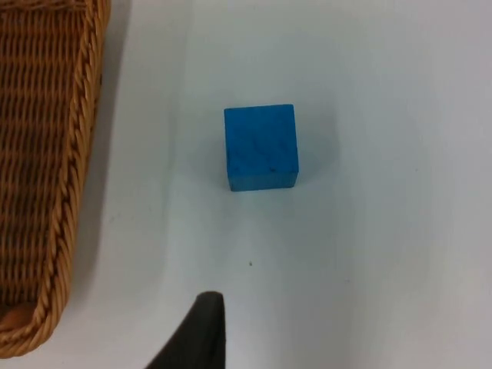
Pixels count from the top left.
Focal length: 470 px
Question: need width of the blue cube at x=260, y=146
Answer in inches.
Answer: 1.9 inches

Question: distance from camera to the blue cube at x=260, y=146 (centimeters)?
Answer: 32.0 centimeters

